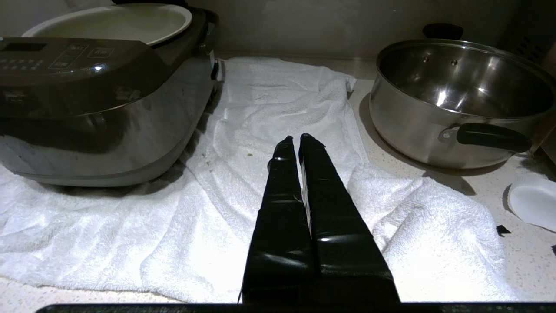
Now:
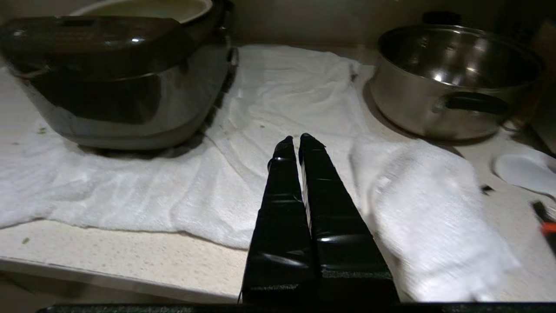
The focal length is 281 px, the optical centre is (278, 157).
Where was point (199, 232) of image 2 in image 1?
[173, 295]
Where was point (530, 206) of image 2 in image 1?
[553, 253]
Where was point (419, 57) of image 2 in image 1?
[422, 73]
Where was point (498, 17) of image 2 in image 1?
[503, 30]
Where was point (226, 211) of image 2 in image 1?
[207, 264]
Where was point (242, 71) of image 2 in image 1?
[228, 87]
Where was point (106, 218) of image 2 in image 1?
[64, 276]
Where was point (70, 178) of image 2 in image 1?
[26, 221]
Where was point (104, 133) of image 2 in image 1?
[63, 172]
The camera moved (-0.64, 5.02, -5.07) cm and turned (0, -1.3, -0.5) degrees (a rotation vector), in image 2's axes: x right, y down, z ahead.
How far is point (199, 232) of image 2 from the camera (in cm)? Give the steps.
Match in image 1: (173, 295)
Lens distortion: small
Corrected for the turn = (173, 295) rotated by (0, 1.3, 0.5) degrees = (179, 293)
Disparity in y = 293 - 232 = 61 px
Pixels from centre = 293 - 157 = 136 px
Depth = (focal length · move down - pixels from centre · move ahead) / disparity = (281 · 5.02 - 136 · (-5.07)) / 61 = (1410.62 - (-689.52)) / 61 = 2100.14 / 61 = 34.4 cm
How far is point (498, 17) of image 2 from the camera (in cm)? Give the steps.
Match in image 1: (503, 30)
Lens distortion: small
Corrected for the turn = (503, 30) rotated by (0, 1.3, 0.5) degrees = (515, 30)
Disparity in x = 515 - 498 = 17 px
Pixels from centre = 515 - 278 = 237 px
Depth = (focal length · move right - pixels from centre · move ahead) / disparity = (281 · (-0.64) - 237 · (-5.07)) / 17 = (-179.84 - (-1201.59)) / 17 = 1021.75 / 17 = 60.1 cm
